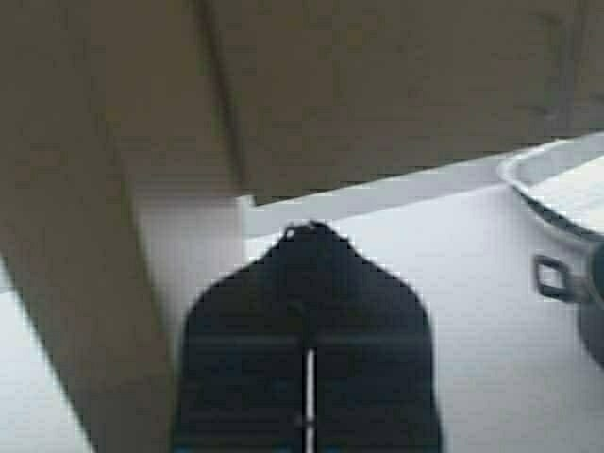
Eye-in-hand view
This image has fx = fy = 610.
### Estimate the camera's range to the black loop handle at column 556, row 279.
34.5 inches

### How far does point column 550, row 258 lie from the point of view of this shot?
35.4 inches

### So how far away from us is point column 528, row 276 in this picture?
34.5 inches

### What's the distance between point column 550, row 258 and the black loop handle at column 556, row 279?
1.5 inches

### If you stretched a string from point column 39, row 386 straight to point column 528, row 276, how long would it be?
26.6 inches

